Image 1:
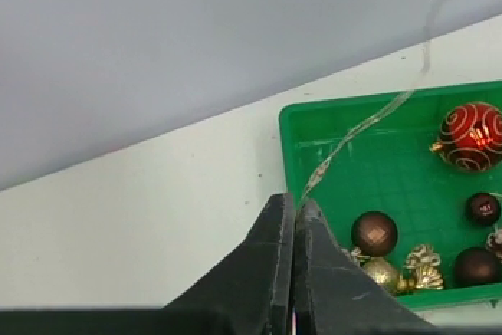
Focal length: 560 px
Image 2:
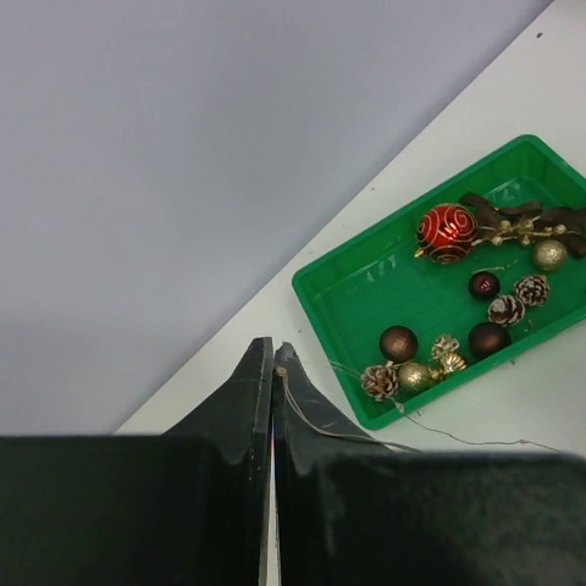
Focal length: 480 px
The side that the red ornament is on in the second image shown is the right.
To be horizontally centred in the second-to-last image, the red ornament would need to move left.
